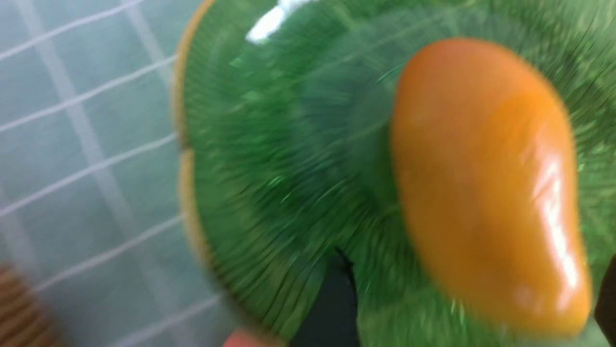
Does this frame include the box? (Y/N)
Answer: N
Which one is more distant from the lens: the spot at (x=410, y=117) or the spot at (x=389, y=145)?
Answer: spot at (x=389, y=145)
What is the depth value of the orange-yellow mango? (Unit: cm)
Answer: 14.6
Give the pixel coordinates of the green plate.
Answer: (x=270, y=159)
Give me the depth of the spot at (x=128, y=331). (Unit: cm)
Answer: 19.1
